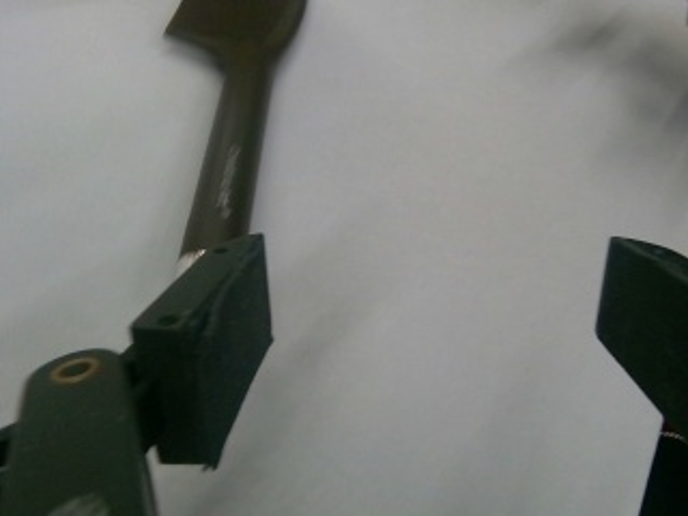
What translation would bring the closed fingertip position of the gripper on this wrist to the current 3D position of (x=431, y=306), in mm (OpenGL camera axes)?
(14, -17, -68)

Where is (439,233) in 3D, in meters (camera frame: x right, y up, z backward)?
(0.041, 0.011, -0.197)

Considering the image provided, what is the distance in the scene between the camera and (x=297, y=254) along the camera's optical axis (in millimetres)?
172

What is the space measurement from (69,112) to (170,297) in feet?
0.427

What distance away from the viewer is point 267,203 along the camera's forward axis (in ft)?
0.585

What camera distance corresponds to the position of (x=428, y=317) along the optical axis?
0.176 metres

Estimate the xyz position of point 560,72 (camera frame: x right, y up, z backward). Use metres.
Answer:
(0.140, 0.121, -0.290)

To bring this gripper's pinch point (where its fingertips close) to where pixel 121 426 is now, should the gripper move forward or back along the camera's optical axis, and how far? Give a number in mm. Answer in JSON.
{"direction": "back", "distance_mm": 53}

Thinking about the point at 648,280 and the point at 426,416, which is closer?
the point at 648,280

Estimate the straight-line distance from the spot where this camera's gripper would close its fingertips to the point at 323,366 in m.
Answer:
0.062

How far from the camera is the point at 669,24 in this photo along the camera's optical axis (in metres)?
0.376

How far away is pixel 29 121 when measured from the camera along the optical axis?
16.6 cm

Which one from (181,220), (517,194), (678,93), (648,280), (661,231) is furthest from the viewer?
(678,93)

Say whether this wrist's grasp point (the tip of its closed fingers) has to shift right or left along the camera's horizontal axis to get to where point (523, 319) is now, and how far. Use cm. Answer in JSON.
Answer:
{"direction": "right", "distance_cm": 5.5}

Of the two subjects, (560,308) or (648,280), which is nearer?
(648,280)

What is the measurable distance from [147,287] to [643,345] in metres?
0.136

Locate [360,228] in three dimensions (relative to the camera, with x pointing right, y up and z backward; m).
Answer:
(0.007, 0.011, -0.185)

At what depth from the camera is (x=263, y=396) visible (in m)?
0.146

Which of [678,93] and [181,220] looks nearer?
[181,220]

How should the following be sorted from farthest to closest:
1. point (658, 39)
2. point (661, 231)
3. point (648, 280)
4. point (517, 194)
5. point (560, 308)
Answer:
point (658, 39) → point (661, 231) → point (517, 194) → point (560, 308) → point (648, 280)

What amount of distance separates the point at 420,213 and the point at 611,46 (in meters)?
0.251

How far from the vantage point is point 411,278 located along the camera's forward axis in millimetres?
182

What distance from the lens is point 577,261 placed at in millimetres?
214

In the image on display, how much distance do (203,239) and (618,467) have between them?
17.1 centimetres

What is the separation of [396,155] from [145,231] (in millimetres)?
109

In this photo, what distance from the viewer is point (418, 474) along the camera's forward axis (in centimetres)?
14.7

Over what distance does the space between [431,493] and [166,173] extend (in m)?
0.141
